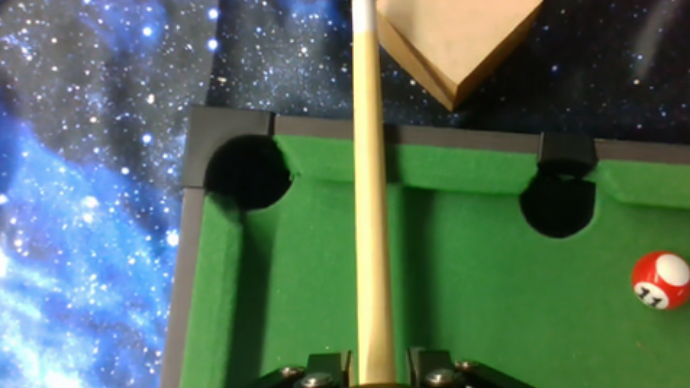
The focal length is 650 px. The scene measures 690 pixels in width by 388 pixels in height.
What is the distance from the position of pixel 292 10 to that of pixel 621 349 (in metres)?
0.22

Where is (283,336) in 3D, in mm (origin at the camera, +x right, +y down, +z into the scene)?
(-23, 54, 250)

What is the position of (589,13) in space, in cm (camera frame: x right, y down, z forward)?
(11.7, -8.6, 30.5)

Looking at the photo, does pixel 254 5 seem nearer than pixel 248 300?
No

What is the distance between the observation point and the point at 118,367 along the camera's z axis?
1.063ft

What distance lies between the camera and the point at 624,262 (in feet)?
0.80

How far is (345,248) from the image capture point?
254 millimetres

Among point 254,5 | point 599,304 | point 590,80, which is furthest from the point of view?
point 254,5

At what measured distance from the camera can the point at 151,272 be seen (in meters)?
0.33

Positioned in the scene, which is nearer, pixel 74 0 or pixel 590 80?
pixel 590 80

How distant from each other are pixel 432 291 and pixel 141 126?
0.568 feet

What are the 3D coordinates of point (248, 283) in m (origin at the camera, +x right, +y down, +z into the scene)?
(-0.037, 0.034, 0.254)

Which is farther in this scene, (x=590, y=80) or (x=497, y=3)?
(x=590, y=80)

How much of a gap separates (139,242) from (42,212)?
5.2 centimetres

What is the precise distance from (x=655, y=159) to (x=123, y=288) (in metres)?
0.25

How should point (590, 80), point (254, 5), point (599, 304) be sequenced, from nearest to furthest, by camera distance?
point (599, 304), point (590, 80), point (254, 5)

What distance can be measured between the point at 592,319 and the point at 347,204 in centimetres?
10.2

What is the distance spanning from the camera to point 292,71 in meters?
0.33

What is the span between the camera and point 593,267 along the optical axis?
0.24 metres

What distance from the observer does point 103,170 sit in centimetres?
33.2

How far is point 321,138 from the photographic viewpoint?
227 millimetres

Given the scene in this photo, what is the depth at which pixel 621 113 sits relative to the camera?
0.30 meters

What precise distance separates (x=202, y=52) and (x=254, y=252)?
0.414 feet
